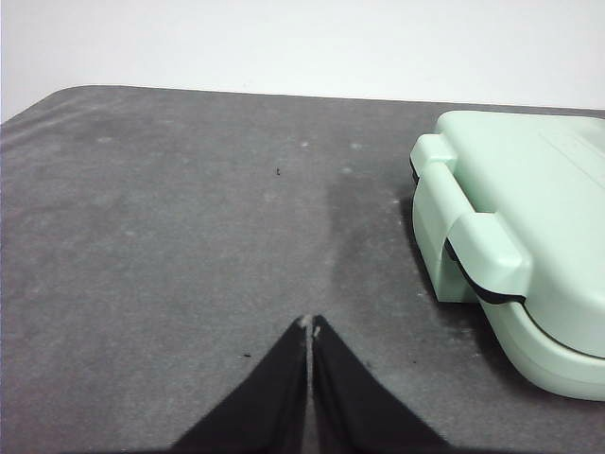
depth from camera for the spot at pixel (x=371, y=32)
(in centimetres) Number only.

64.3

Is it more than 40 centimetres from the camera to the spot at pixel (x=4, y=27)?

Yes

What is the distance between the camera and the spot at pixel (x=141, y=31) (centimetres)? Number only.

63.4

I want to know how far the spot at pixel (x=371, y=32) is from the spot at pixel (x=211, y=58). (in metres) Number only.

0.244

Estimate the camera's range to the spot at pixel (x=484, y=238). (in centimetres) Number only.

22.9

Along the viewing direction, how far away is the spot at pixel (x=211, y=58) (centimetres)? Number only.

65.7

